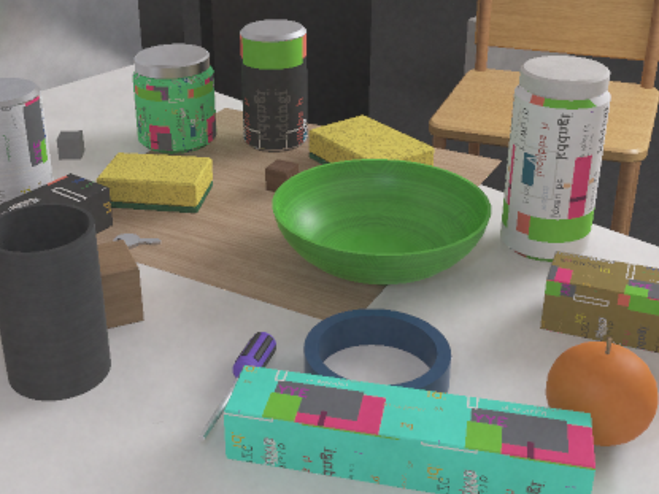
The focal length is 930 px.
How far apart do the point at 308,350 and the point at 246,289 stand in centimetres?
12.3

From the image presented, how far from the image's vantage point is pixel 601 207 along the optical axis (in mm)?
2699

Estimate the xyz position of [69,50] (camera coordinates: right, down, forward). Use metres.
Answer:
(-0.323, -0.245, 1.119)

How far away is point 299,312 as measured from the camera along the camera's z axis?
0.685 meters

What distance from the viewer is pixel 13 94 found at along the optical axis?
2.550 feet

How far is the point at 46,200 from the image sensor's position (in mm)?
756

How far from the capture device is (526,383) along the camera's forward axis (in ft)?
2.027

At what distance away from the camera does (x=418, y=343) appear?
0.634m

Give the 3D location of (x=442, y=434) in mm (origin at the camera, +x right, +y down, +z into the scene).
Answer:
(60, 101, 517)

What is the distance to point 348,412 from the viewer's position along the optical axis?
531mm

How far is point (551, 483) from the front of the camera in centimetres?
50.9

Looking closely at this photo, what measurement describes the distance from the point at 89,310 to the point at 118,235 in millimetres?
207

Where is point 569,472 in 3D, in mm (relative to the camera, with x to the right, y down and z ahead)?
(123, 116, 503)

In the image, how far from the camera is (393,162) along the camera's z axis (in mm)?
801
